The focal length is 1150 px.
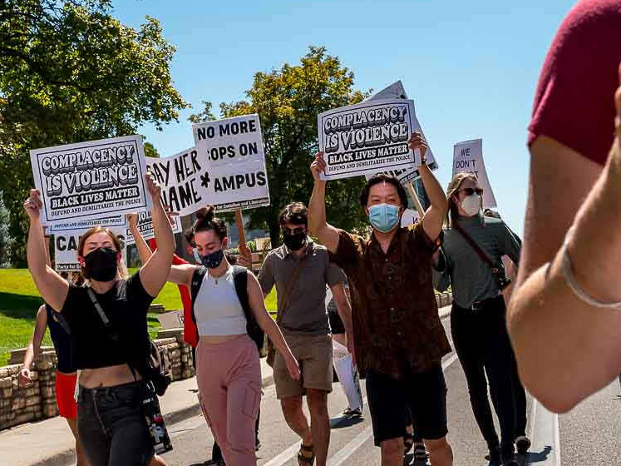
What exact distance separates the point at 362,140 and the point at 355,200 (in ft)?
140

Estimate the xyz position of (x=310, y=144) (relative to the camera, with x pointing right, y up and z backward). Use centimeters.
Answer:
(2, 416, -5482)

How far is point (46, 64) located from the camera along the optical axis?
114ft

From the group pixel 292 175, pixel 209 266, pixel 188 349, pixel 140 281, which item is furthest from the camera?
pixel 292 175

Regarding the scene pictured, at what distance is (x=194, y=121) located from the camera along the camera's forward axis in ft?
36.1

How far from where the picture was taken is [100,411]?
6.38 metres

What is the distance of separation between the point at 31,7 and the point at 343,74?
23718 mm

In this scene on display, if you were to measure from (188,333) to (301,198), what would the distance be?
55229mm

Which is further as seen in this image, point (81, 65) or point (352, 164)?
point (81, 65)

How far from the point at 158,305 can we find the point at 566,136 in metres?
33.3

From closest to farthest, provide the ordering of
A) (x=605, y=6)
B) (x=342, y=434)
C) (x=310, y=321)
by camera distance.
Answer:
(x=605, y=6) → (x=310, y=321) → (x=342, y=434)

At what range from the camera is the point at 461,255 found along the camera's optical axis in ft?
29.6

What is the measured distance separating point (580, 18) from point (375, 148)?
9526 millimetres

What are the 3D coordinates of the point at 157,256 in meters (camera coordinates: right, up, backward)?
(-0.85, -0.13, -6.42)

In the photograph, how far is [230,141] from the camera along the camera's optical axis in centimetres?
1128

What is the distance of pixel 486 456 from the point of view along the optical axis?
396 inches

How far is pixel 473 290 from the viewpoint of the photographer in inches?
348

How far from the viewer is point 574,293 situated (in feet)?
3.96

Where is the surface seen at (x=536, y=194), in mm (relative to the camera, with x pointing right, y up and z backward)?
(262, 44, -1334)

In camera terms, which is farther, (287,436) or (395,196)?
(287,436)

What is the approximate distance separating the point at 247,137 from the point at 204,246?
9.25ft

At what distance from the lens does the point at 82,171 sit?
1038cm

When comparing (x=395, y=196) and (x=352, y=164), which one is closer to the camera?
(x=395, y=196)
